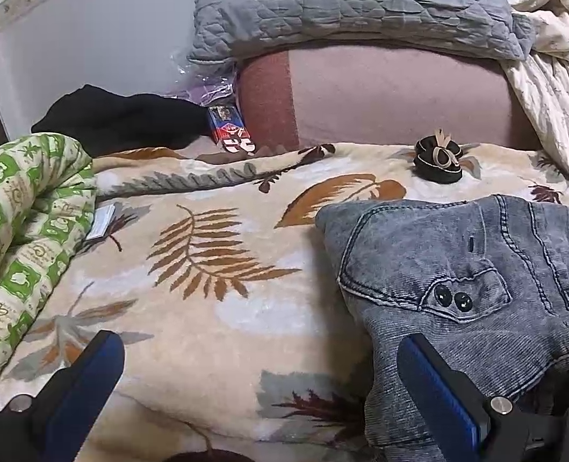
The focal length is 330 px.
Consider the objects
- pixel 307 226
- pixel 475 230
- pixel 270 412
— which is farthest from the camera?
pixel 307 226

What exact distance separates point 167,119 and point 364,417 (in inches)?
20.24

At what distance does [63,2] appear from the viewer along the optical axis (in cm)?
60.3

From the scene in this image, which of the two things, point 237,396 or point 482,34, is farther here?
point 482,34

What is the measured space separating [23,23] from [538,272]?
49.90 inches

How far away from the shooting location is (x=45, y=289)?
27.7 centimetres

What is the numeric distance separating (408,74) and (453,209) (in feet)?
1.23

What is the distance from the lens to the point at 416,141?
0.52 m

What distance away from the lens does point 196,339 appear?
9.66 inches

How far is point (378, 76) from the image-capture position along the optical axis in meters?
0.50

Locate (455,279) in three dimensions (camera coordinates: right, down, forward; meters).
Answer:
(0.114, 0.032, 0.197)

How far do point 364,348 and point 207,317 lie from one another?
13.0cm

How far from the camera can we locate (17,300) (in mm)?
239

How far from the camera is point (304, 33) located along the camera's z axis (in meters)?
0.49

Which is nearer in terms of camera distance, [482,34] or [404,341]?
[404,341]

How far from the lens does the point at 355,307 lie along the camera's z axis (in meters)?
0.19

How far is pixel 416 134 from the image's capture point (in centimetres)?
51.4

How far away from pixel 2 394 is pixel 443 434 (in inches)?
12.56

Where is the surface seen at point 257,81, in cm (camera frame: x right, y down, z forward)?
(-4.4, -26.4, 54.1)

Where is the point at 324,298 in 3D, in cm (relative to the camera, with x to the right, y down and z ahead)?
(3.5, 5.7, 27.6)

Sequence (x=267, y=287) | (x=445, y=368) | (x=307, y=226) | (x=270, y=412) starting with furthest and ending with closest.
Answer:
(x=307, y=226), (x=267, y=287), (x=270, y=412), (x=445, y=368)

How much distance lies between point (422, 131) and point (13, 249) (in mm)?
611

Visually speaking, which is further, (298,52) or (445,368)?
(298,52)
